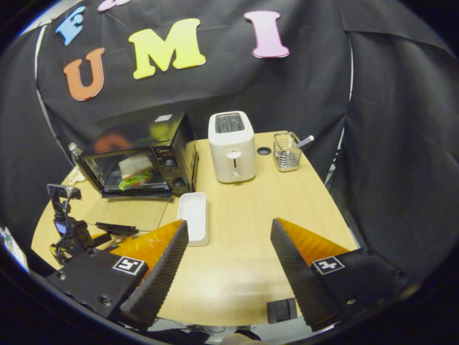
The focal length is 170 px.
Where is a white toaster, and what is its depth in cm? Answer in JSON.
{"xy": [230, 128], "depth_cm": 48.9}
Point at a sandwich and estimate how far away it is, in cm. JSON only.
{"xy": [137, 167], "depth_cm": 51.2}
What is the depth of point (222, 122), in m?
0.536
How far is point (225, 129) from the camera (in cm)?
48.9
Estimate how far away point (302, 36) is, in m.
0.537
